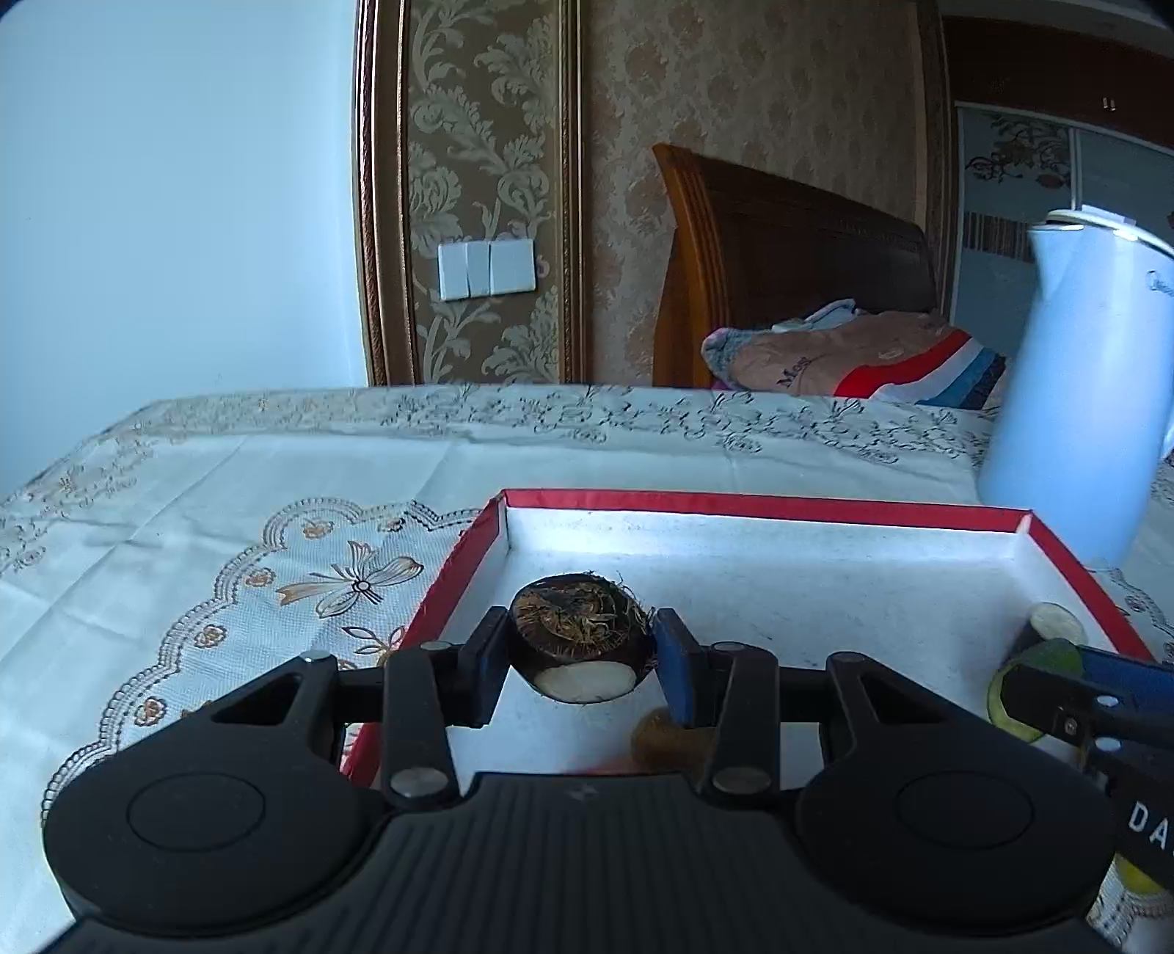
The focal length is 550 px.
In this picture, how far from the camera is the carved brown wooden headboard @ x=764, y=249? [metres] 1.167 m
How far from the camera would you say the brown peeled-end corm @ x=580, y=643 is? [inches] 5.2 in
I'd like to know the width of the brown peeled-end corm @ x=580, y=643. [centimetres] 3.4 cm
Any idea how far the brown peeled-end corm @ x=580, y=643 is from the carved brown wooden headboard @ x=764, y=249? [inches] 50.1 in
